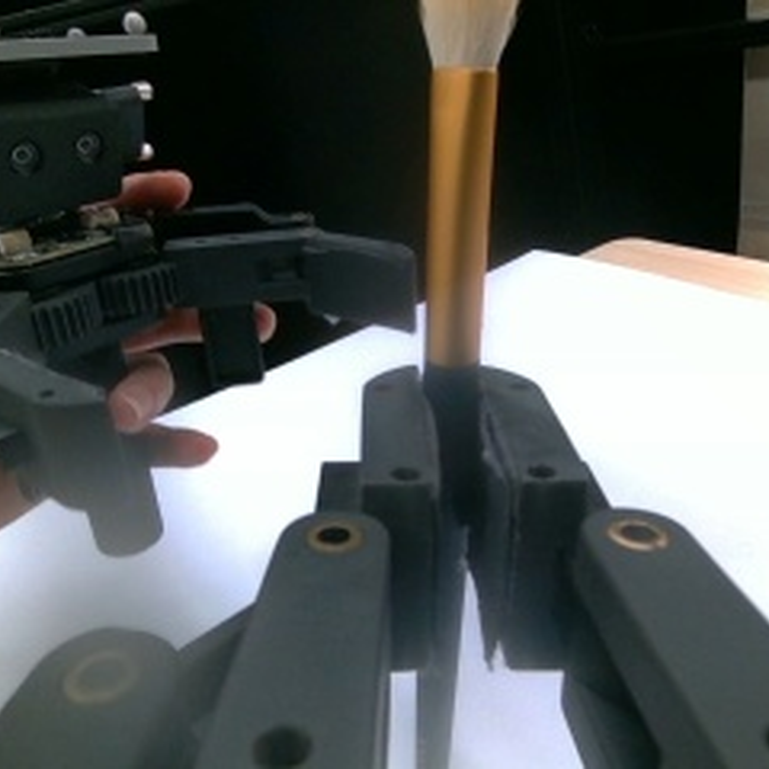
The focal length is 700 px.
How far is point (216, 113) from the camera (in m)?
0.947
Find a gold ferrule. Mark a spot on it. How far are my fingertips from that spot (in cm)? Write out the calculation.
Where the fingertips would meet: pixel (441, 423), depth ~ 11.2 cm
Gold ferrule: pixel (459, 88), depth ~ 7.1 cm
Forward = object depth - fingertip depth = 7.1 - 11.2 = -4.1 cm
Right of the fingertips ~ -0.1 cm
Down from the fingertips ~ -3.7 cm
Total distance = sqrt(forward**2 + right**2 + down**2) = sqrt((-4.1)**2 + (-0.1)**2 + (-3.7)**2) = 5.5 cm
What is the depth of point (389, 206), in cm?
109.1
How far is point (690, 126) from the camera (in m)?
1.250
